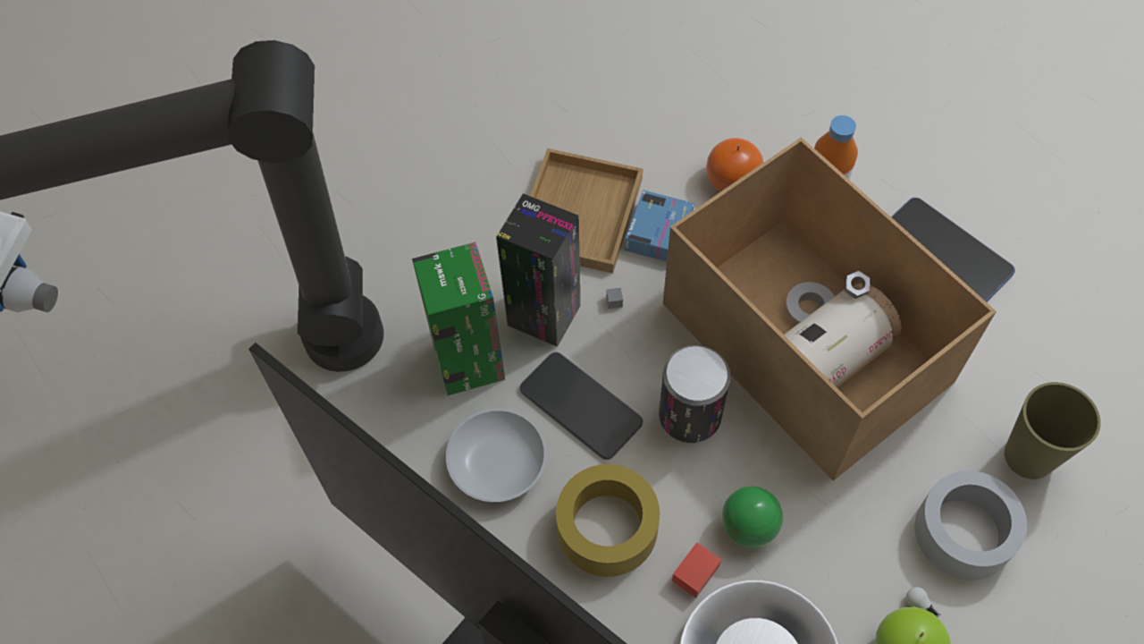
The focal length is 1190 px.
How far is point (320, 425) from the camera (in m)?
1.00
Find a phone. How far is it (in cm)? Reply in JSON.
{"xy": [955, 248], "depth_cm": 150.3}
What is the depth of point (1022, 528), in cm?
128.0
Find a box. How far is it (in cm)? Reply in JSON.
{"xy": [460, 317], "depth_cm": 127.6}
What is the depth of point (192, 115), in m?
1.06
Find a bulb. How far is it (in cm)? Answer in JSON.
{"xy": [920, 600], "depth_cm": 127.1}
